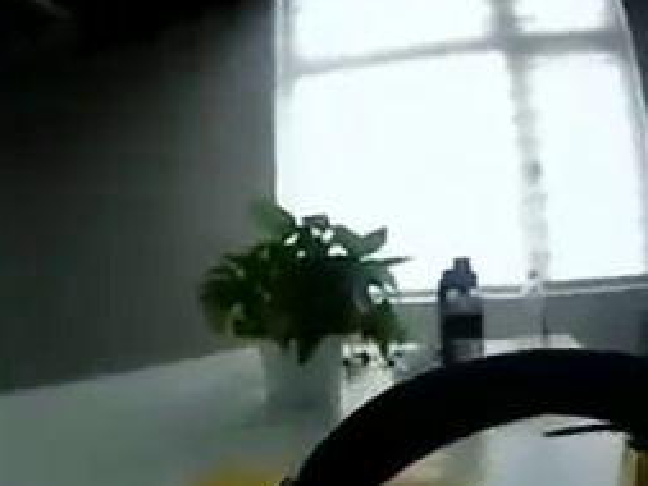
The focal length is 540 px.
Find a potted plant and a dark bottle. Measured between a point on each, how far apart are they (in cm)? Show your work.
Potted plant: pixel (303, 297), depth ≈ 89.0 cm
Dark bottle: pixel (462, 310), depth ≈ 83.9 cm
Gap in the image plane ≈ 25.5 cm
Depth gap = 89.0 - 83.9 = 5.1 cm
Straight-line distance = √(gap in the image plane² + depth gap²) = √(25.5² + 5.1²) = 26.0 cm
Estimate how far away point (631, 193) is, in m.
2.032
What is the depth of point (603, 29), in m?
2.120
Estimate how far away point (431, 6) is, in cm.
239.6
